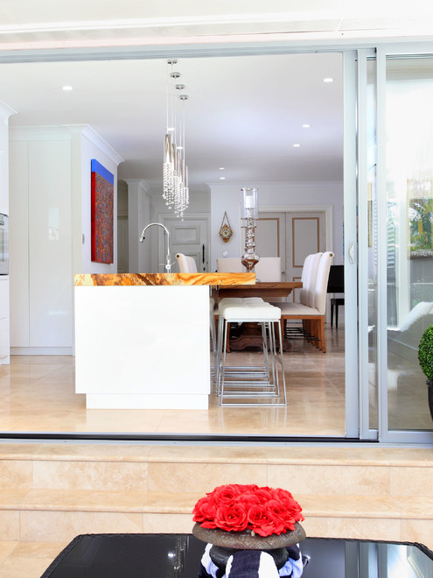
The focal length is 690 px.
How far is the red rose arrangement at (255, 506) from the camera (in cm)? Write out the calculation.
Opposite edges: (196, 503), (303, 518)
True size ≈ 23.0 cm
Apparent size = √((303 - 196)² + (518 - 503)²) = 108 px
Distance = focal length × true size / apparent size = 690 × 23.0 / 108 = 146.9 cm
